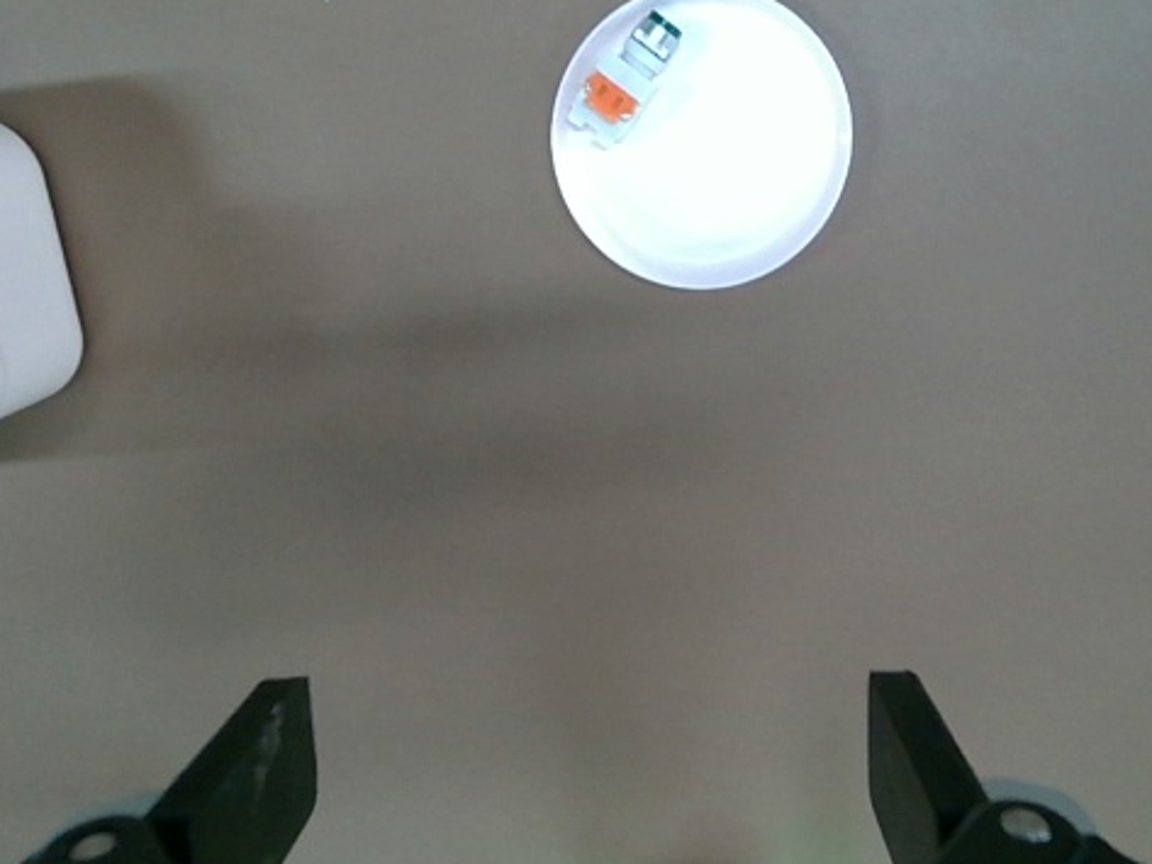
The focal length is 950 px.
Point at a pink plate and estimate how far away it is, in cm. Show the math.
Location: (722, 188)
Edges: (551, 137), (851, 137)
Span in pixels = 851 - 551 = 300 px
True span ≈ 18.5 cm
Distance from the camera = focal length × true span / span in pixels = 950 × 18.5 / 300 = 58.6 cm
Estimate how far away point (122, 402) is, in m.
0.68
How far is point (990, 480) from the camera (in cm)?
62.1
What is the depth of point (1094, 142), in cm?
57.1
